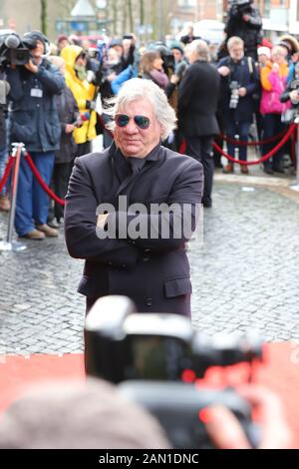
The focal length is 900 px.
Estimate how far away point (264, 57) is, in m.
13.484
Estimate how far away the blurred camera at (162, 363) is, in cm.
120.2
